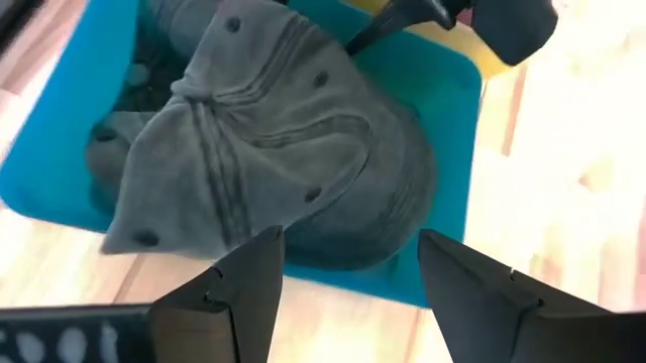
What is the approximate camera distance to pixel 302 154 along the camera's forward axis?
175 millimetres

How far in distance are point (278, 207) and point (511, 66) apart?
13.7 cm

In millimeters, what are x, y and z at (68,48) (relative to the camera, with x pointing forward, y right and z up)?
(177, -141, 75)

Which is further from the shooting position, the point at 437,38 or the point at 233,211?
the point at 437,38

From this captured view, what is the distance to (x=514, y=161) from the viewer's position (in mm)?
329

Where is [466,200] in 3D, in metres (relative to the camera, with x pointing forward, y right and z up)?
(0.224, 0.097, -0.011)

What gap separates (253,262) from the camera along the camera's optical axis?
77mm

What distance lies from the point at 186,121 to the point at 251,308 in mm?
120

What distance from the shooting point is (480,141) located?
1.054ft

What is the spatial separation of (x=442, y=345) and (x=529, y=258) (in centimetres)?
12.4

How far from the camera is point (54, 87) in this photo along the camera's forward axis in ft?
0.562

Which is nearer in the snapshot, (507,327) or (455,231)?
(507,327)

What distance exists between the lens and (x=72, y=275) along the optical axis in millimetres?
207

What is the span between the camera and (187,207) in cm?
16.2

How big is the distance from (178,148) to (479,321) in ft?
0.479

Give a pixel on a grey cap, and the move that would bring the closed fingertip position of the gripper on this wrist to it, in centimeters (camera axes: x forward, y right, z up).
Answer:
(273, 151), offset (6.3, -3.8, 3.6)

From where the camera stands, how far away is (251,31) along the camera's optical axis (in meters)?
0.177

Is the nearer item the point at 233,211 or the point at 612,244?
the point at 233,211
